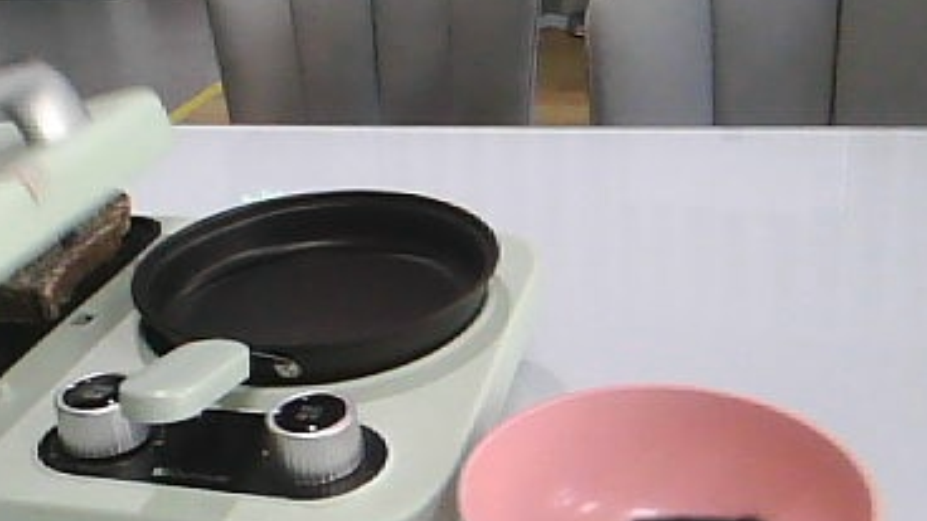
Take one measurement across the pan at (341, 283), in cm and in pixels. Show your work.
True size ≈ 15.7 cm
Opposite edges: (135, 298), (489, 276)
Size in the image = √((489 − 135)² + (298 − 276)²) = 355 px
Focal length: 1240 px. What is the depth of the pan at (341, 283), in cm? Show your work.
Depth = focal length × true size ÷ size in the image = 1240 × 15.7 ÷ 355 = 54.8 cm
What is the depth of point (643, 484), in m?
0.458
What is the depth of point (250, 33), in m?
1.794
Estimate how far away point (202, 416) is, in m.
0.469
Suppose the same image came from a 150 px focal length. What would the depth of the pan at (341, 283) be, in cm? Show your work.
Depth = focal length × true size ÷ size in the image = 150 × 15.7 ÷ 355 = 6.6 cm
